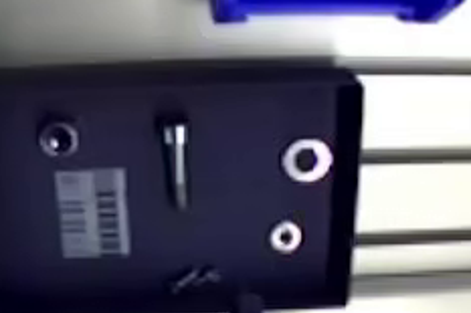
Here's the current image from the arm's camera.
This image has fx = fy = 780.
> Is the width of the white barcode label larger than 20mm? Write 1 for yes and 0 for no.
1
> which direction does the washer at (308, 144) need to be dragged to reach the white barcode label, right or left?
left
